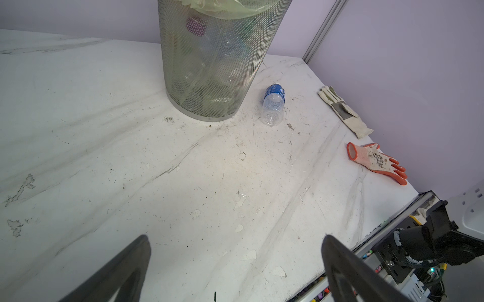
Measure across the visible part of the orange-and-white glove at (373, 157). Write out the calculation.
Actual span ≈ 21.2 cm
Edge pixels: (348, 143), (406, 175)
Apparent span = √((406 - 348)² + (175 - 143)²) = 66 px
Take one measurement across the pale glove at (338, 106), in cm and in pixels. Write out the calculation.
Actual span ≈ 24.6 cm
Edge pixels: (322, 88), (366, 135)
Apparent span = √((366 - 322)² + (135 - 88)²) = 64 px
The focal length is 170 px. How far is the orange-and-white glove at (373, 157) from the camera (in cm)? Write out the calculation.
Depth = focal length · actual span / apparent span = 170 · 21.2 / 66 = 54.6 cm
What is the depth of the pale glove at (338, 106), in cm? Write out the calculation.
Depth = focal length · actual span / apparent span = 170 · 24.6 / 64 = 65.3 cm
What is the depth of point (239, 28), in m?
0.27
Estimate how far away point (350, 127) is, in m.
0.64
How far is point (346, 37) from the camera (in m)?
0.73
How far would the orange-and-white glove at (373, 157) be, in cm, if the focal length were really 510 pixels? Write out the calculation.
Depth = focal length · actual span / apparent span = 510 · 21.2 / 66 = 163.8 cm
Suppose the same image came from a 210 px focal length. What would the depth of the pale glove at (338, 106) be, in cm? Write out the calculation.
Depth = focal length · actual span / apparent span = 210 · 24.6 / 64 = 80.7 cm
